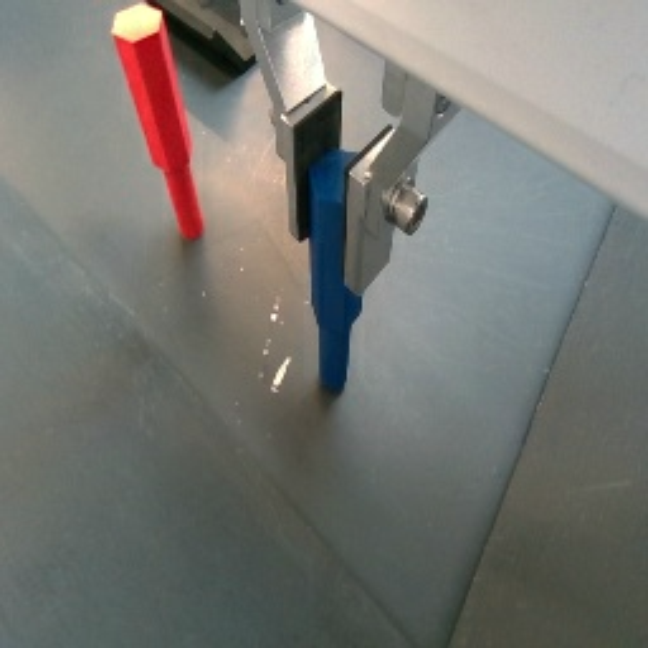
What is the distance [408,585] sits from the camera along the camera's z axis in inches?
6.98

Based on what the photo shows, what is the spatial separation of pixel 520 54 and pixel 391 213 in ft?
0.181

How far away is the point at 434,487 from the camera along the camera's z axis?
0.195 metres

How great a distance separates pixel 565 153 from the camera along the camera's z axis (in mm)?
62

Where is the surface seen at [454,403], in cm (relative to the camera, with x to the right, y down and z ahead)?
(7.4, 3.2, 21.2)

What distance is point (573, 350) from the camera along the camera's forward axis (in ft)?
0.692

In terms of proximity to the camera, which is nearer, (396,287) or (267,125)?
(396,287)

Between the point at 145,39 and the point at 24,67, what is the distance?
0.758 ft

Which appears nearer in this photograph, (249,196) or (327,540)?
(327,540)

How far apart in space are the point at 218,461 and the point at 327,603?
6.7 centimetres

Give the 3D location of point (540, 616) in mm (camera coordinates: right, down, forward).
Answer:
(84, 83, 147)

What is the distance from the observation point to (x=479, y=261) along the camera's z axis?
250 mm

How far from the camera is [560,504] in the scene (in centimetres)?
16.7

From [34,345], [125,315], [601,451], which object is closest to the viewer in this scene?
[601,451]

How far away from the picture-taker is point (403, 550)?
0.183 metres

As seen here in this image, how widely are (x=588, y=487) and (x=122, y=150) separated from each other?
1.033 feet

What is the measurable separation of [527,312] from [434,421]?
0.083 m

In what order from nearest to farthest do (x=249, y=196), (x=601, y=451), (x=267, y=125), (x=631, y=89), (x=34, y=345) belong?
(x=631, y=89)
(x=601, y=451)
(x=34, y=345)
(x=249, y=196)
(x=267, y=125)

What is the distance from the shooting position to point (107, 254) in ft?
0.807

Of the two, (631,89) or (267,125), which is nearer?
(631,89)

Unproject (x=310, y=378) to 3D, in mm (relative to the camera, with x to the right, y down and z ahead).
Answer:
(-4, 22, 216)

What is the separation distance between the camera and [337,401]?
0.694 feet
